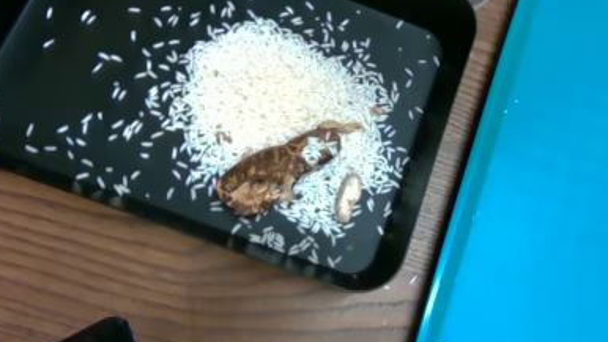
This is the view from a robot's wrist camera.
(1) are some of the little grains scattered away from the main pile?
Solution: yes, they are
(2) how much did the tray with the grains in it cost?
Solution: can't tell from the photo
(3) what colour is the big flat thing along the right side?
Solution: bright blue
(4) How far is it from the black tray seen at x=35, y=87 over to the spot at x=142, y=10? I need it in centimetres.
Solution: 7.5
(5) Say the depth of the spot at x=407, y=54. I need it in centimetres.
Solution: 32.3
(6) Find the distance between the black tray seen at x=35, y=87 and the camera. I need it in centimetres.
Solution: 31.8
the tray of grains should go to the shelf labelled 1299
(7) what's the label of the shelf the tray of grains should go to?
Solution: 1299
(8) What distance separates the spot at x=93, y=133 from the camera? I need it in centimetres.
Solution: 31.3
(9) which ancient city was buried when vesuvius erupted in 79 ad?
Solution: pompeii
